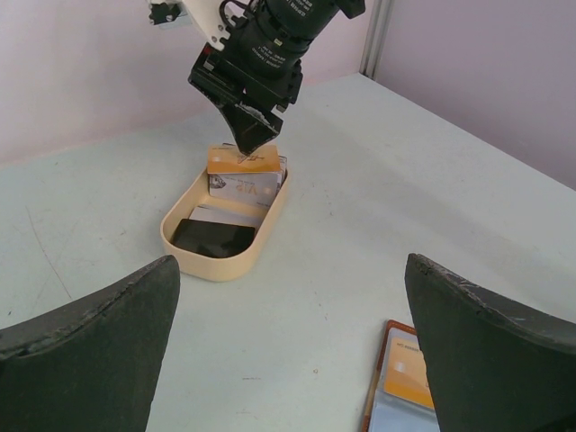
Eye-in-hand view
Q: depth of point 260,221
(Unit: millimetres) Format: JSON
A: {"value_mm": 463}
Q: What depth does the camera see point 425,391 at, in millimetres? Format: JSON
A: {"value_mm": 329}
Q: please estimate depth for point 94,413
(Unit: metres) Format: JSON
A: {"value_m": 0.087}
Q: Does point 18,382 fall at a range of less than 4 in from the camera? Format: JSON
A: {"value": true}
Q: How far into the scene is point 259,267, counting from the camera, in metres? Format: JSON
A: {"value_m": 0.427}
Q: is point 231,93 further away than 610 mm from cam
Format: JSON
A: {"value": false}
